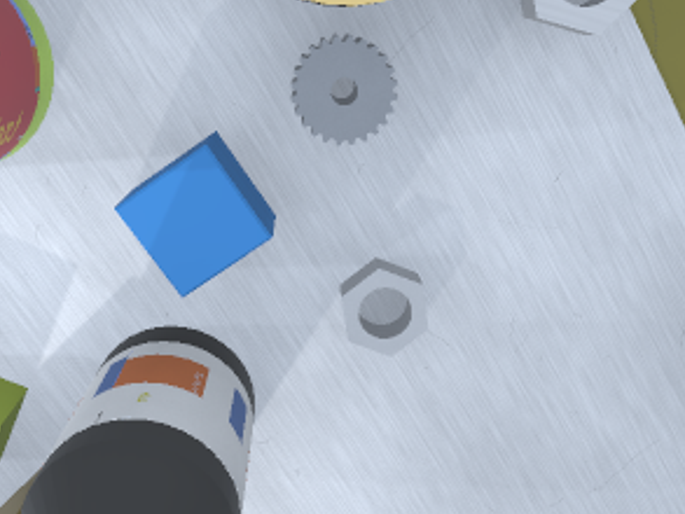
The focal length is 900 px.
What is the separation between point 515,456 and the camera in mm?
311

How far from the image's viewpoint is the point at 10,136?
0.246 metres

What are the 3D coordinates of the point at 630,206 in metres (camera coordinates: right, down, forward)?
(0.091, -0.016, 0.290)

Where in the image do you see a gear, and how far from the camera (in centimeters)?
(354, 110), 25.6 centimeters

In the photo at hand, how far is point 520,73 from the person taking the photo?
10.95 inches

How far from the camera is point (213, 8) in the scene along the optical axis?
0.270 meters

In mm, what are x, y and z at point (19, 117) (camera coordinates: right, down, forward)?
(-88, -38, 247)

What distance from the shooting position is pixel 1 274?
0.943ft

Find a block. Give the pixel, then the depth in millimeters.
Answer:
[197, 216], 253 millimeters

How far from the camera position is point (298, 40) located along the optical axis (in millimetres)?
273

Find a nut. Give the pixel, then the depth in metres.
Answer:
(391, 330), 0.290 metres

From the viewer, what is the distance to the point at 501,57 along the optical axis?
0.908ft

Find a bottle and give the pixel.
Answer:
(136, 508)

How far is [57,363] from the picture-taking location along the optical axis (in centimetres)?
29.6
